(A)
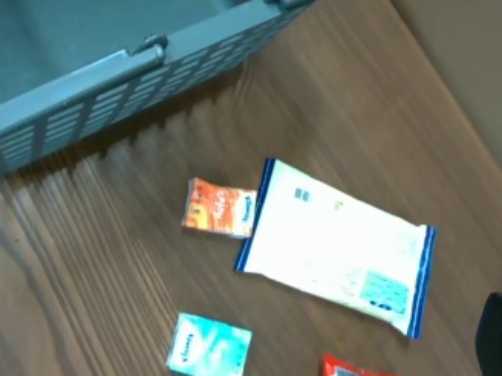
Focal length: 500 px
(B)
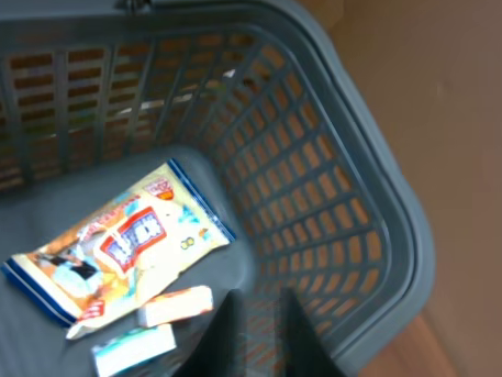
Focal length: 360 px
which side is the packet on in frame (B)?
left
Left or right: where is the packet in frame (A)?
right
